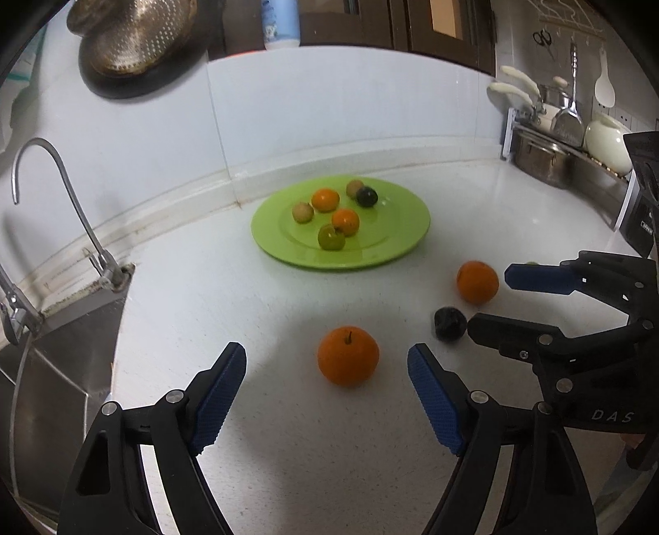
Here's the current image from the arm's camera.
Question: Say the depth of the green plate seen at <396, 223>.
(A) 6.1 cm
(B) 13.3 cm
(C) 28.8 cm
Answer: (C) 28.8 cm

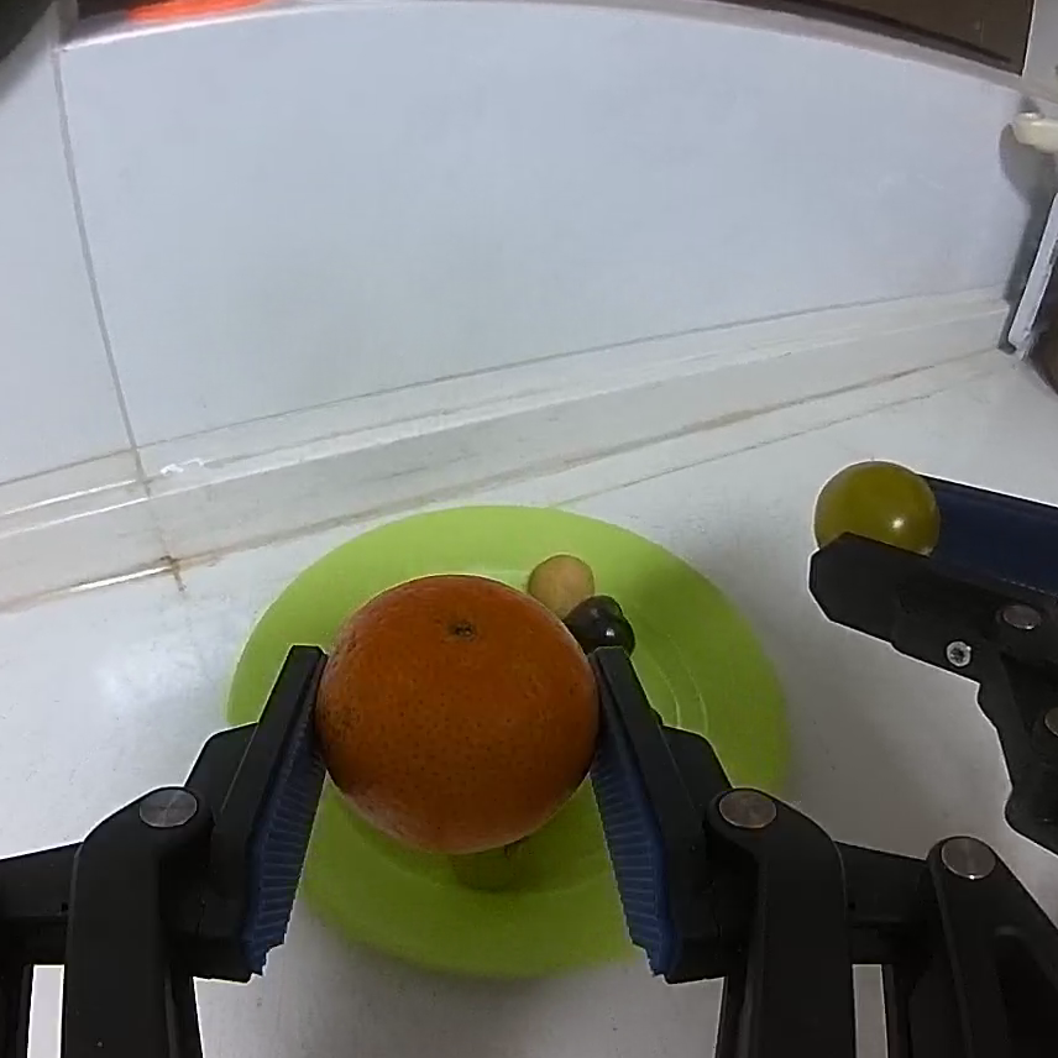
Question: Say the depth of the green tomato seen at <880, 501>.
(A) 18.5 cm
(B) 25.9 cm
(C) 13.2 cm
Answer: (C) 13.2 cm

